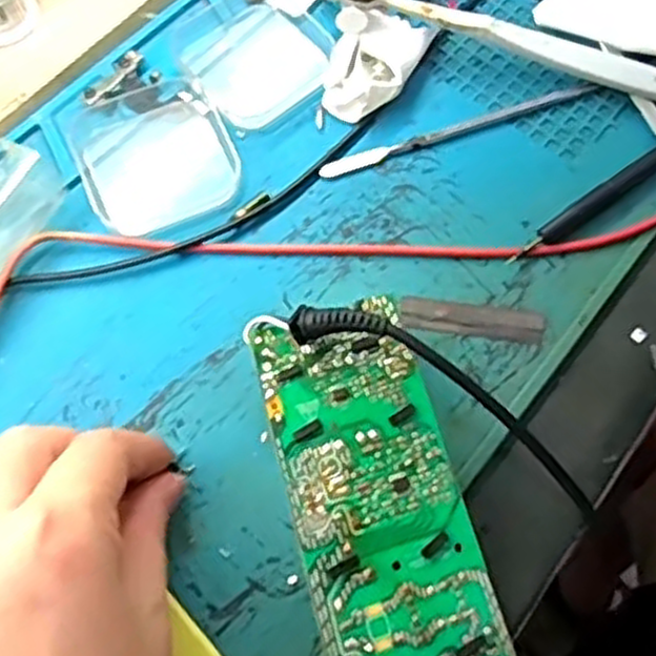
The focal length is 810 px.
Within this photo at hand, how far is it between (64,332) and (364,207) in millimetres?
132

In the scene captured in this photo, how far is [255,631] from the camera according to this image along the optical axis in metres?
0.293

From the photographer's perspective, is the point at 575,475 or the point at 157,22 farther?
the point at 157,22

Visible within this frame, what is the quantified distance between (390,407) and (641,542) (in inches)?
18.01

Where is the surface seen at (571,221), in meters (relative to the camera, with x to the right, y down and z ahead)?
(0.104, -0.046, 0.334)

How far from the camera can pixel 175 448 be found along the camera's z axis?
0.314 m

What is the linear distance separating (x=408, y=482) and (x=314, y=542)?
1.44 inches

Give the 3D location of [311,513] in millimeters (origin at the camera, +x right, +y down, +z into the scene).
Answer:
(-5, 60, 281)

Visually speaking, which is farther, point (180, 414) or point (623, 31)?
point (623, 31)

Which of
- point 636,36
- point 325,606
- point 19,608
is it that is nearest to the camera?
point 19,608

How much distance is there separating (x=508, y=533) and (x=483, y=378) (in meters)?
0.057

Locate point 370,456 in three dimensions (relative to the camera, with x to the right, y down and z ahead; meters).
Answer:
(0.015, 0.043, 0.287)

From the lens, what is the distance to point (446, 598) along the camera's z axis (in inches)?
10.65

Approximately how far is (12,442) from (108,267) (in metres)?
0.095

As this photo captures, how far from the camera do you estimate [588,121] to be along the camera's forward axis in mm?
356

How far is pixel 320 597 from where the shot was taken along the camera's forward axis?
10.74 inches

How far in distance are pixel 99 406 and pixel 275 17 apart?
198 millimetres

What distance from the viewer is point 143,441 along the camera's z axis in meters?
0.278

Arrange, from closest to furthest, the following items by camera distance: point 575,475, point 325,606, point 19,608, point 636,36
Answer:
point 19,608 < point 325,606 < point 575,475 < point 636,36

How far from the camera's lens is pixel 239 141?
357 mm

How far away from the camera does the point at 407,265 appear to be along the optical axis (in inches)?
13.22

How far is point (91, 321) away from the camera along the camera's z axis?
334 mm

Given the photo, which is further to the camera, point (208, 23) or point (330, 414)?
point (208, 23)
